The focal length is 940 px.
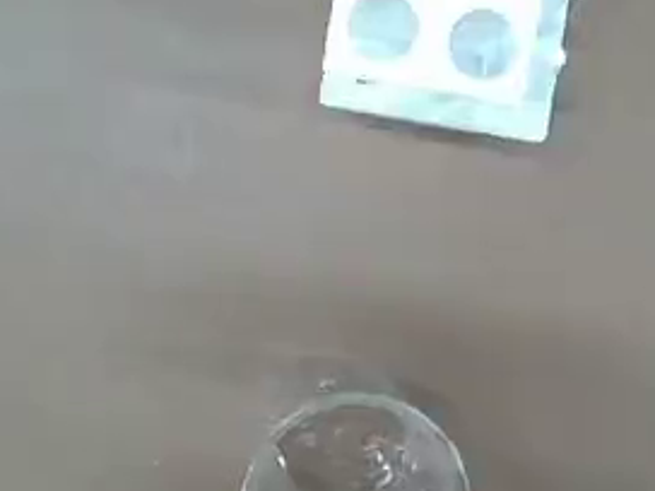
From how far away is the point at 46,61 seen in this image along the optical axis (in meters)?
0.41

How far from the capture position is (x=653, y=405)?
0.42m

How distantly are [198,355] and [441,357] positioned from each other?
0.352 ft

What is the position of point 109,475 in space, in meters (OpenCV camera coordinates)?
(-0.096, 0.102, 0.411)

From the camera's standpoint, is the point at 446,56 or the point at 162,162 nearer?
the point at 446,56

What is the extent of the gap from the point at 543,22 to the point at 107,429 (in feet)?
0.85

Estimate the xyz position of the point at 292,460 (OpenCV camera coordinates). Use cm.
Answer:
(-1.5, 9.2, 39.5)

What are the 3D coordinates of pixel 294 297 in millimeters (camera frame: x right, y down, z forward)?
(-14, 23, 412)

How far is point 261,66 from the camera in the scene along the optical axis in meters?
0.41

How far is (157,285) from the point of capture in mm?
410

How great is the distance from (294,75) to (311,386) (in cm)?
13.6

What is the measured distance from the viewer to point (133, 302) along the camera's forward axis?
0.41 meters

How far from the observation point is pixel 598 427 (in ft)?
1.37

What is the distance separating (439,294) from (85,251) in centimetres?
15.5

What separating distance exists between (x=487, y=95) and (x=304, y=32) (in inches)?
4.73

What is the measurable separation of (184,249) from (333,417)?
3.84 inches

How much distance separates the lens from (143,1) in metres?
0.41

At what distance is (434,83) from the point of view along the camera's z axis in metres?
0.32

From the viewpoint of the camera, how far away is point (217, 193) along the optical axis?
1.346ft
